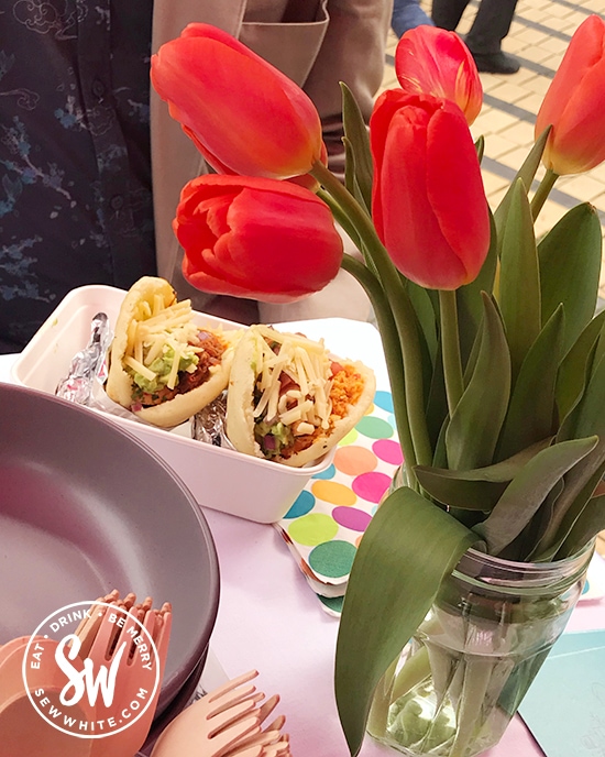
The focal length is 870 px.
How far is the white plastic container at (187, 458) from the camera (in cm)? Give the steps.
Endpoints: (56, 309), (313, 476)
Real size ≈ 22.0 cm
Size in the image = √((313 - 56)² + (476 - 309)²) = 306 px
Depth = focal length · real size / size in the image = 870 · 22.0 / 306 = 62.5 cm
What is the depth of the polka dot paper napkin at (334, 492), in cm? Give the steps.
Endpoints: (389, 391), (310, 588)
Real size ≈ 16.5 cm
Size in the image = √((389 - 310)² + (588 - 391)²) = 212 px
Depth = focal length · real size / size in the image = 870 · 16.5 / 212 = 67.7 cm
